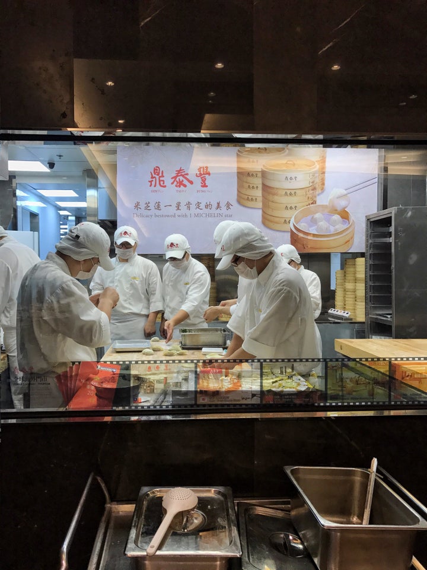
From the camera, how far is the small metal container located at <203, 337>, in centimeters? about 378.8 centimeters
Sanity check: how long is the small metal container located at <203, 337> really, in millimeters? about 303 millimeters
